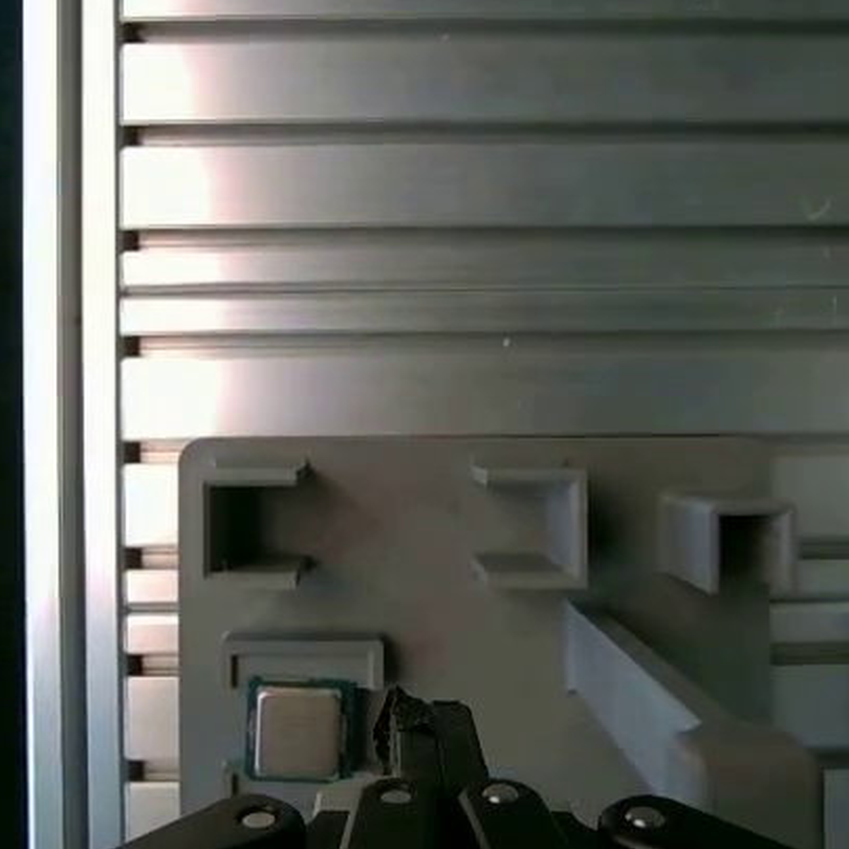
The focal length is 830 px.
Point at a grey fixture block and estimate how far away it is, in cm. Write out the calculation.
Location: (707, 523)
Edge pixels: (661, 543), (795, 543)
Size in the image = 795 − 661 = 134 px
True size ≈ 4.5 cm
Distance = focal length × true size ÷ size in the image = 830 × 4.5 ÷ 134 = 27.9 cm
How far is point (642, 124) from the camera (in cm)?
31.5
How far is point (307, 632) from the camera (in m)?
0.30
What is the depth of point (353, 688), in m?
0.29
